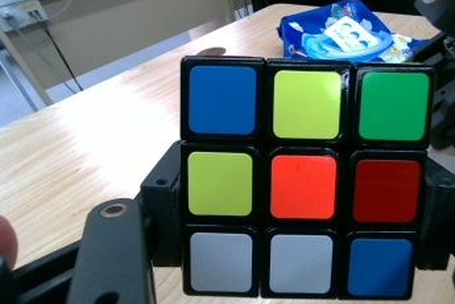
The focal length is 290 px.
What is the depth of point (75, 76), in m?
1.350
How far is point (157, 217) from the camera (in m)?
0.072
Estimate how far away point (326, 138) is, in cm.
6.9
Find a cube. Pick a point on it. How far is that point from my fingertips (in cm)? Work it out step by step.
Where the fingertips would meet: pixel (283, 155), depth ≈ 11.2 cm
Cube: pixel (305, 185), depth ≈ 7.0 cm
Forward = object depth − fingertip depth = 7.0 − 11.2 = -4.2 cm
Right of the fingertips ≈ 0.2 cm
Down from the fingertips ≈ 0.7 cm
Total distance = √(forward² + right² + down²) = √((-4.2)² + 0.2² + 0.7²) = 4.3 cm
